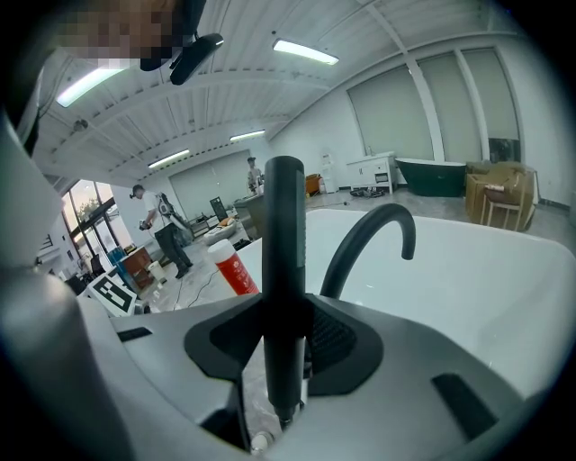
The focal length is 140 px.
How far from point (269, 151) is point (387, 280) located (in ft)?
19.673

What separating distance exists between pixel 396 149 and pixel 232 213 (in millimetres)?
5422

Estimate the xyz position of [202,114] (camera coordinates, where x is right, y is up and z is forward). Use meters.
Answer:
(-1.848, 2.429, 2.106)

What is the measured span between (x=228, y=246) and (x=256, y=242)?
519mm

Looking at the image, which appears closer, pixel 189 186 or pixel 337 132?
pixel 337 132

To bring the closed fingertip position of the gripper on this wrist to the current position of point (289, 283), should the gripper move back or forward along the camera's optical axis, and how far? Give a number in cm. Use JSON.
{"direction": "back", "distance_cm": 2.0}

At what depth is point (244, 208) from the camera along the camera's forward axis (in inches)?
68.87

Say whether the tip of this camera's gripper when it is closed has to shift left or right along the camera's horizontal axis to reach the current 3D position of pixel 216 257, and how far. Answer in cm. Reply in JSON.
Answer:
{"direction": "left", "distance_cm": 15.9}

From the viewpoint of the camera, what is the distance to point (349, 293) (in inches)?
30.27

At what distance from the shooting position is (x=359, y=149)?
2.760m

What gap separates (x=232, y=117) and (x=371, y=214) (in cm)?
412.8

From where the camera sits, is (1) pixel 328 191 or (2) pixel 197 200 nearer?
(1) pixel 328 191

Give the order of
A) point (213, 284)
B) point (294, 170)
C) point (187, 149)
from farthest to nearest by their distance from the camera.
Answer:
point (187, 149)
point (213, 284)
point (294, 170)

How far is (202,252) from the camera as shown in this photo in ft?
9.016

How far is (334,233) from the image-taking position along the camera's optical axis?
0.899 m

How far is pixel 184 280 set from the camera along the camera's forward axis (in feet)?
6.050

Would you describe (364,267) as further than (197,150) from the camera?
No

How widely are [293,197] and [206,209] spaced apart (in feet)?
18.657

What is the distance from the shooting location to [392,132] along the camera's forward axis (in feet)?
6.639

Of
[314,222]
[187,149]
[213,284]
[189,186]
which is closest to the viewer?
[314,222]

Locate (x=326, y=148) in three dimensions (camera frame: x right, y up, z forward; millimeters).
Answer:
(1049, 2254, 3439)

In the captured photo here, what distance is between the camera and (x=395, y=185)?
240.8 centimetres

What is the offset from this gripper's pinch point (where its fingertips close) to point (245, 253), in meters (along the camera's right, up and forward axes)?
(-0.252, -0.098, 0.666)

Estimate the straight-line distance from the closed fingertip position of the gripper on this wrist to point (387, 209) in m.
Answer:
0.151

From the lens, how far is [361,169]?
256.8 centimetres

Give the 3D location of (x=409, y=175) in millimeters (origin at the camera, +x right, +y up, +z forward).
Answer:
(2041, 898, 1773)

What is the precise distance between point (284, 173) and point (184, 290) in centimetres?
232.5
